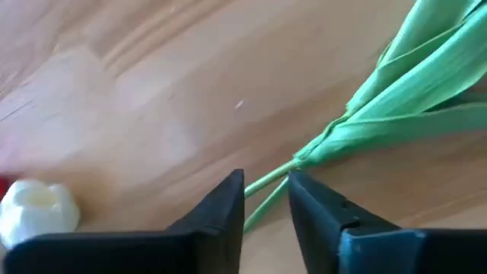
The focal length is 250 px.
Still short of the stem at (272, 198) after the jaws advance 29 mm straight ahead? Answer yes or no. No.
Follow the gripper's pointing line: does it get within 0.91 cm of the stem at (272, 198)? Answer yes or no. No.
